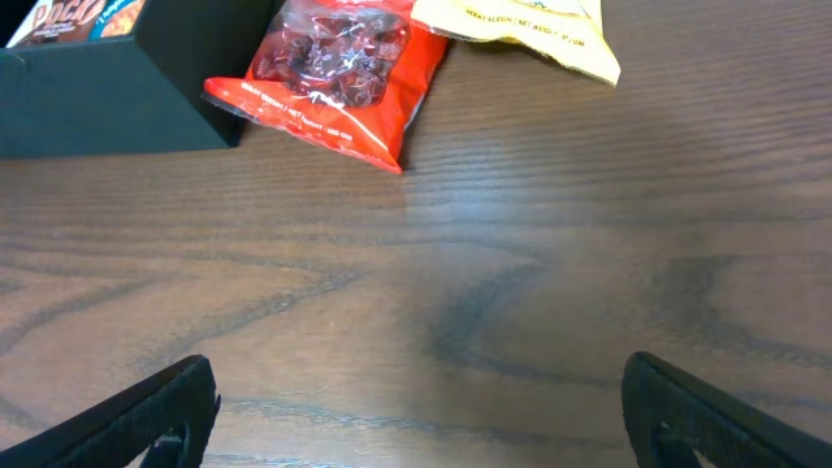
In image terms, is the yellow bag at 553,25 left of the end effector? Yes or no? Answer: No.
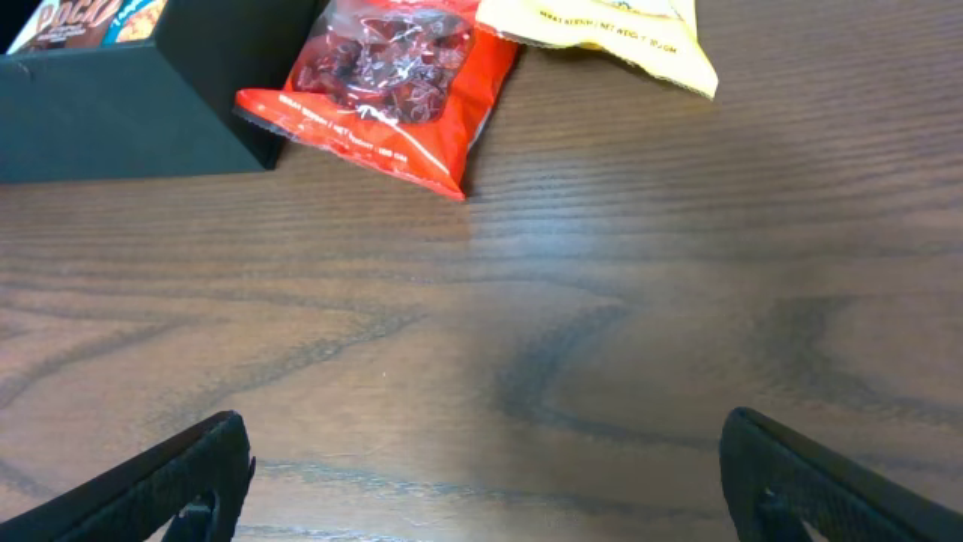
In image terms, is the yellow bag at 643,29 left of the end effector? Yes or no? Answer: No.
